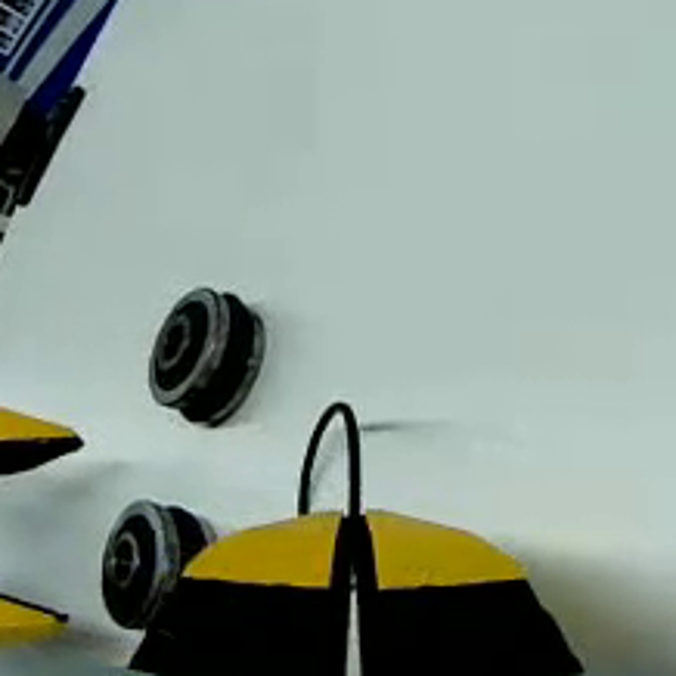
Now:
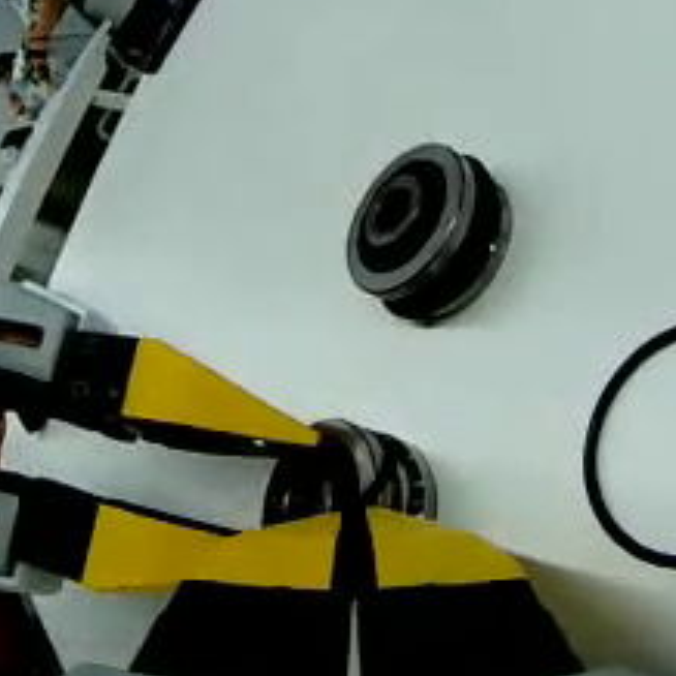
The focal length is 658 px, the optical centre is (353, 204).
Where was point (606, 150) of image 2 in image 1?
[324, 284]
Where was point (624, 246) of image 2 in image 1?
[331, 358]
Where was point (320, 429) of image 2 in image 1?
[131, 511]
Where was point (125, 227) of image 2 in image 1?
[5, 355]
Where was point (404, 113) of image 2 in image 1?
[202, 255]
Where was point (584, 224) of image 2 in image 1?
[307, 343]
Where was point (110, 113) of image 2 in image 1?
out of view
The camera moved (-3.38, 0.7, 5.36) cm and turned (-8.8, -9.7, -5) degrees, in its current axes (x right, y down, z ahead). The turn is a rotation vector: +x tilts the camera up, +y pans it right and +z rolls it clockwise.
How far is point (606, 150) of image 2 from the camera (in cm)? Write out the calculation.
Match in image 1: (324, 284)
Lens distortion: too large to triangulate
Depth by eye ≈ 14.2 cm
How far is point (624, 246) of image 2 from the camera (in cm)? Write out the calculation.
Match in image 1: (331, 358)
Lens distortion: too large to triangulate
Depth by eye ≈ 12.6 cm
